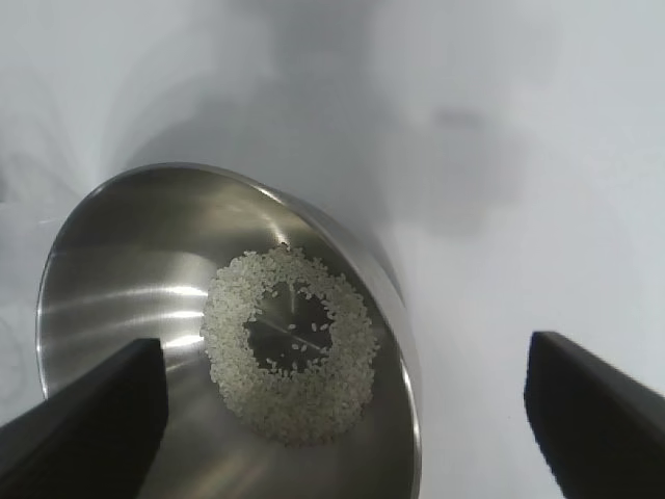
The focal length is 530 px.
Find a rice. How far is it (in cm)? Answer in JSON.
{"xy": [308, 405], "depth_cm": 28.9}
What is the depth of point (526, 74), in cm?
24.5
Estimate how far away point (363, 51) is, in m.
0.273
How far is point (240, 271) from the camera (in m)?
0.300
